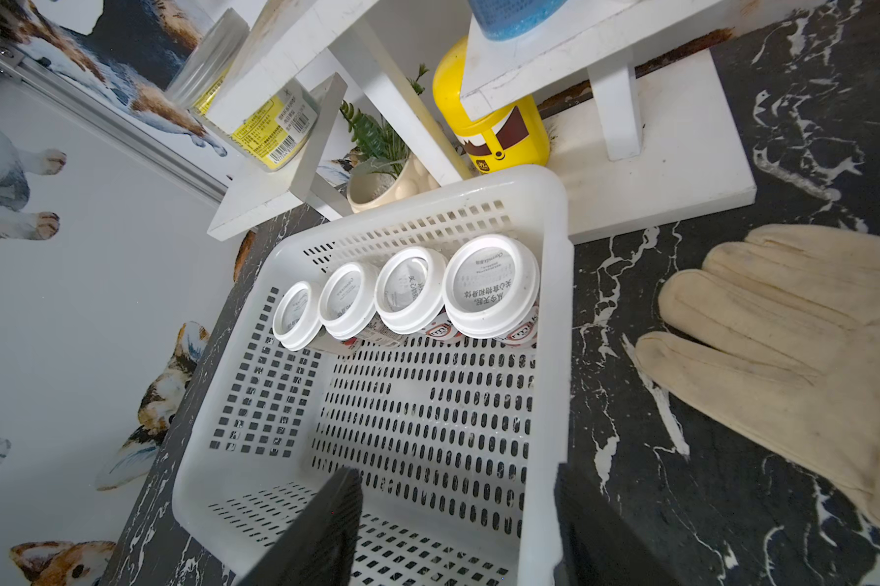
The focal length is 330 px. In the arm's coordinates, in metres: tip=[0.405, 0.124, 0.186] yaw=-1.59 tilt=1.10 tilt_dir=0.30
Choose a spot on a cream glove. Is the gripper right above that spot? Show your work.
Cream glove: pixel (817, 353)
Where the gripper would land: (536, 492)
Error right in the picture ≈ 0.137 m
Error up in the picture ≈ 0.065 m
Picture right, in the arm's axes = (cos(yaw), sin(yaw)) = (cos(-1.59), sin(-1.59)) = (-0.019, -1.000)
Picture up, in the arm's axes = (-sin(yaw), cos(yaw)) = (1.000, -0.019)
Move = error right · picture right + error up · picture up = 0.137 · (-0.019, -1.000) + 0.065 · (1.000, -0.019) = (0.062, -0.138) m
New position = tip + move = (0.405, 0.124) + (0.062, -0.138) = (0.467, -0.014) m
Distance to move = √(0.062² + (-0.138)²) = 0.151 m
Lined up (within 0.02 m)? 0.151 ≥ 0.02, so no
